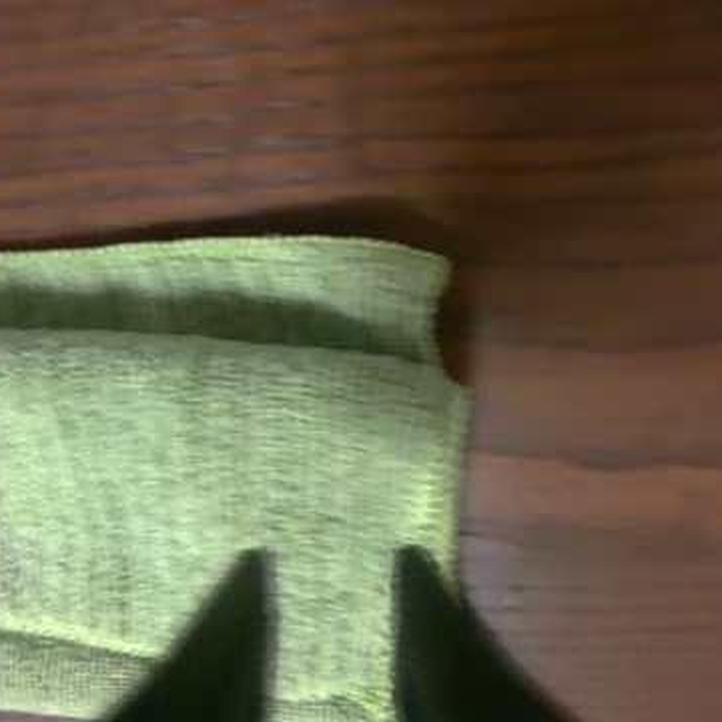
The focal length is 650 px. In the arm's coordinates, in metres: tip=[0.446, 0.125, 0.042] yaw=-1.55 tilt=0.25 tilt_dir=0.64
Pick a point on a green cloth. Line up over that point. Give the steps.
Green cloth: pixel (7, 432)
Going straight down, the gripper lands at: (350, 501)
Error right in the image: about -0.072 m
Error up in the image: about 0.009 m
Image right, in the arm's axes = (cos(yaw), sin(yaw)) = (cos(-1.55), sin(-1.55)) = (0.021, -1.000)
Image up, in the arm's axes = (-sin(yaw), cos(yaw)) = (1.000, 0.021)
Move = error right * image right + error up * image up = -0.072 * (0.021, -1.000) + 0.009 * (1.000, 0.021) = (0.007, 0.072) m
New position = tip + move = (0.446, 0.125) + (0.007, 0.072) = (0.453, 0.197) m
Distance to move = sqrt(0.007^2 + 0.072^2) = 0.072 m
Lined up before moving (within 0.02 m)? 0.072 >= 0.02, so no
